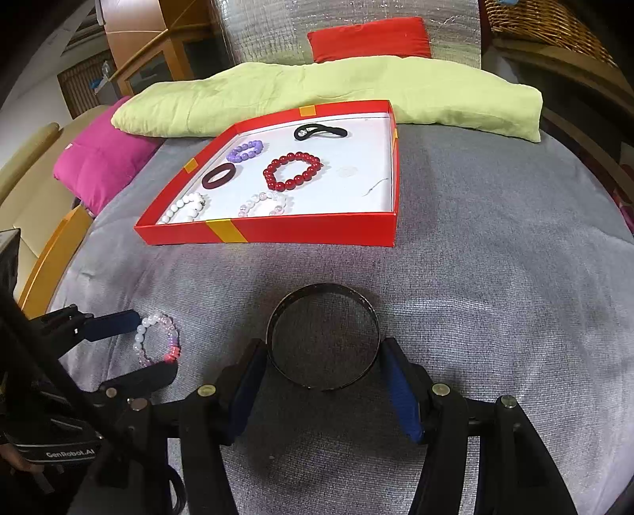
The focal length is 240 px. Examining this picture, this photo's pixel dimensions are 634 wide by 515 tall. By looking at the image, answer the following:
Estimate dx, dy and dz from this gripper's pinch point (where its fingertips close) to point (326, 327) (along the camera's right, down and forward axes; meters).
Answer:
(0.002, -0.009, 0.005)

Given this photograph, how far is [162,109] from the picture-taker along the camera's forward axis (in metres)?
0.323

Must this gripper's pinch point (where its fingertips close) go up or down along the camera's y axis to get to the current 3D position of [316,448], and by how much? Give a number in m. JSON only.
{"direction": "down", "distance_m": 0.046}

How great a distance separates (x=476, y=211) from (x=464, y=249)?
0.169 ft

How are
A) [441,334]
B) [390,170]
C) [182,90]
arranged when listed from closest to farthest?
[441,334]
[390,170]
[182,90]

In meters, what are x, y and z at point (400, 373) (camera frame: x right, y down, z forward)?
(0.031, 0.037, 0.087)

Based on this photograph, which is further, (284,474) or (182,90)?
(182,90)

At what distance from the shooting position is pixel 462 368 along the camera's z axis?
0.346ft

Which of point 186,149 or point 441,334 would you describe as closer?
point 441,334

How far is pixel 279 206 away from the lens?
0.203 metres

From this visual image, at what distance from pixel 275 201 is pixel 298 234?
60 millimetres

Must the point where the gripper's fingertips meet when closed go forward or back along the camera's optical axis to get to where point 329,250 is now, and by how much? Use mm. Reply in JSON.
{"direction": "forward", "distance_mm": 38}

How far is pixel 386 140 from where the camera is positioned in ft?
0.805

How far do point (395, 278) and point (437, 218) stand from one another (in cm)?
6.8

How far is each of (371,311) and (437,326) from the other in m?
0.038

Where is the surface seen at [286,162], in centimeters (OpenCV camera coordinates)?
(-3.8, -12.7, 24.3)

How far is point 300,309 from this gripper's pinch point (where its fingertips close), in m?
0.027

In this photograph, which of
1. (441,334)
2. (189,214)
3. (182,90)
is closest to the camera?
(441,334)

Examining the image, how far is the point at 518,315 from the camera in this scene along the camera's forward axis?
0.112 m

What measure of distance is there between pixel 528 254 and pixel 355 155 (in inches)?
7.55

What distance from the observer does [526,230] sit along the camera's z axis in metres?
0.150

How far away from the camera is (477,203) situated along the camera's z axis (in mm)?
176

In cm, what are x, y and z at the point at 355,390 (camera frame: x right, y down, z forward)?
(1.7, 5.5, 11.2)

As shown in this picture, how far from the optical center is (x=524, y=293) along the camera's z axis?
0.119 metres

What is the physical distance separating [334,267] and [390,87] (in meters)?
0.333

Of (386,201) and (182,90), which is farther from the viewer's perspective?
(182,90)

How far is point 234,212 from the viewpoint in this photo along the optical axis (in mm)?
213
